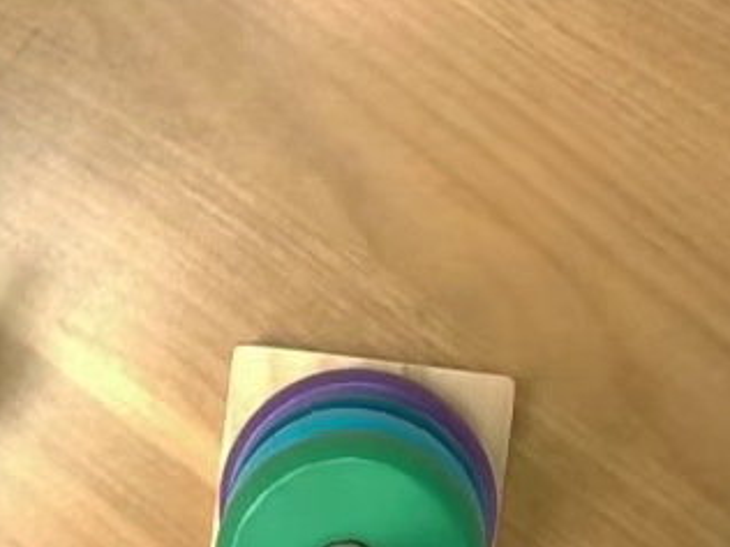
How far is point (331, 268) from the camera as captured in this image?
0.285 meters

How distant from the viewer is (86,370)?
0.284m

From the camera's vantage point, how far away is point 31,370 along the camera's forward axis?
0.932 ft

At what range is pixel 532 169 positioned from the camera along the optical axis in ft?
0.938

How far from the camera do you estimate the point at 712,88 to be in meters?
0.287

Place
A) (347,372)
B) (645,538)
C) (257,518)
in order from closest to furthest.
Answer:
1. (257,518)
2. (347,372)
3. (645,538)

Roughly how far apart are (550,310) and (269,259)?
89mm

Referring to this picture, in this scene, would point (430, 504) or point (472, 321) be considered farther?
point (472, 321)

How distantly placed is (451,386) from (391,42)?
0.358 ft

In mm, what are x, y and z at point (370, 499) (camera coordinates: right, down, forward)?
(1, 46, 181)

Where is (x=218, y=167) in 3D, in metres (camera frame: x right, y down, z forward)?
(-0.047, -0.033, 0.287)

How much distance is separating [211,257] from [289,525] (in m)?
0.124

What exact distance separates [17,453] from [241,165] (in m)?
0.119

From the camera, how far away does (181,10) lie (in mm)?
290

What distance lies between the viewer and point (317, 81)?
0.288 m

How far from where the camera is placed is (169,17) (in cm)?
29.0

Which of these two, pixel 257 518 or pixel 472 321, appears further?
pixel 472 321

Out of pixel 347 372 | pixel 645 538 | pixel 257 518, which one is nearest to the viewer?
pixel 257 518

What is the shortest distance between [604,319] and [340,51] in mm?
117

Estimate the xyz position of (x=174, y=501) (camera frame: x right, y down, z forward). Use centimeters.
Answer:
(-6.1, 7.4, 28.1)

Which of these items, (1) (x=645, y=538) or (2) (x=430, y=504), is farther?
(1) (x=645, y=538)

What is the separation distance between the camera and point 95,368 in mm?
284

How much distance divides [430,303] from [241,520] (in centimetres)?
11.9
